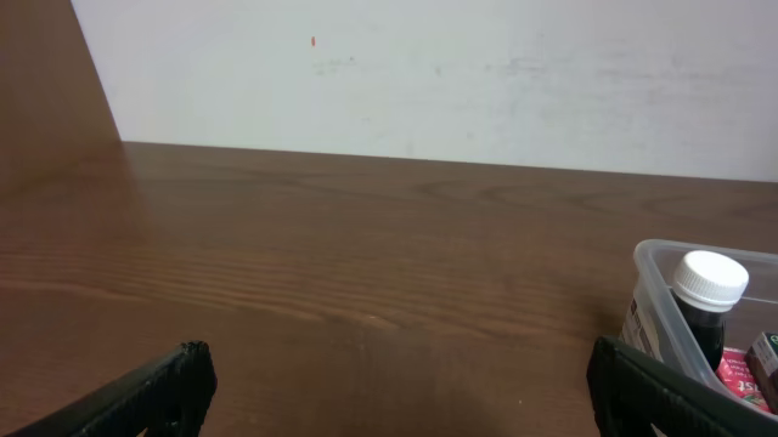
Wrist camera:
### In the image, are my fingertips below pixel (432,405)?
no

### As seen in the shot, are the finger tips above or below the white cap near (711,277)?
below

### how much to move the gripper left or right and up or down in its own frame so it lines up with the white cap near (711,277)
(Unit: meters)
0.18 to the right, 0.05 down

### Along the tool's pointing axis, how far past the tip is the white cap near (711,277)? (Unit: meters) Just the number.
0.11

